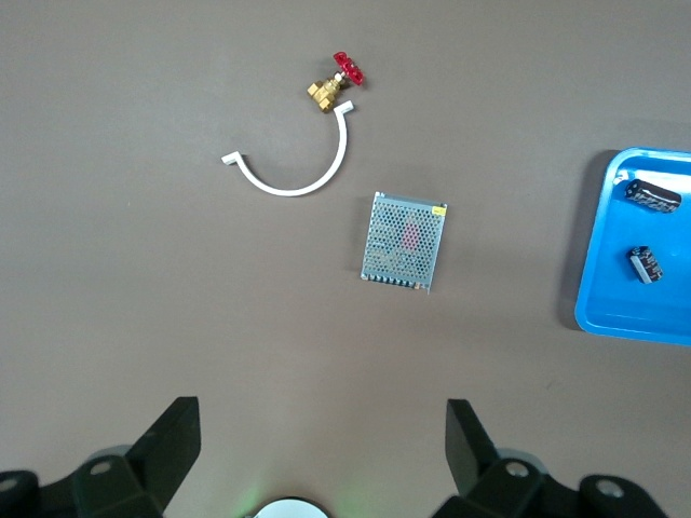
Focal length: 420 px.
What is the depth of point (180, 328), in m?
0.662
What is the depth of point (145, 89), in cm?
59.7
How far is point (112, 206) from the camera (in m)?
0.632
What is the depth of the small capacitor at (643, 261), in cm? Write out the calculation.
Actual size ≈ 5.5 cm
Edges: (635, 247), (654, 281)
Size in the image = √((654 - 635)² + (281 - 247)²) = 39 px
Distance from the camera = focal length · actual size / size in the image = 420 · 5.5 / 39 = 59.2 cm
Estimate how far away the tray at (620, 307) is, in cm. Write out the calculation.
Actual size ≈ 26.6 cm
Edges: (633, 148), (633, 338)
Size in the image = 338 - 148 = 190 px
Distance from the camera = focal length · actual size / size in the image = 420 · 26.6 / 190 = 58.8 cm
